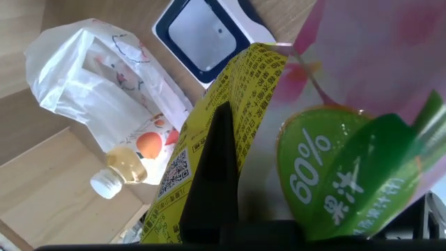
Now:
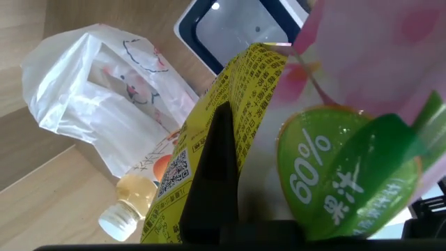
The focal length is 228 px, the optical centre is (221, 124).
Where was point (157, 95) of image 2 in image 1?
[142, 82]
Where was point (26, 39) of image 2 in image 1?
[26, 28]
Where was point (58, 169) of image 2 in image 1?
[54, 148]
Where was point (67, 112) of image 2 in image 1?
[64, 95]
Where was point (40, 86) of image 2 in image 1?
[42, 71]
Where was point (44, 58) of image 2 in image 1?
[45, 48]
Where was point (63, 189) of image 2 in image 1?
[58, 166]
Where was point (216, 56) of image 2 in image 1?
[184, 51]
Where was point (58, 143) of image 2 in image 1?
[53, 125]
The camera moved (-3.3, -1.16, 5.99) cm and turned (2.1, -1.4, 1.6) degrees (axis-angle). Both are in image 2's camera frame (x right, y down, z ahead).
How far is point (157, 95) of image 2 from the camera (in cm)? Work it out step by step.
In image 1: (142, 82)
Lens distortion: small
Without the rotation = (142, 82) rotated by (-2.1, 1.4, -1.6) degrees = (148, 93)
Disparity in x = 148 - 157 = -9 px, too small to triangulate
Estimated depth: about 34.6 cm
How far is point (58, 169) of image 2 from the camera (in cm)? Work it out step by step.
In image 1: (54, 148)
Lens distortion: small
Without the rotation = (54, 148) rotated by (-2.1, 1.4, -1.6) degrees = (62, 161)
Disparity in y = 161 - 169 = -8 px, too small to triangulate
Estimated depth: about 56.0 cm
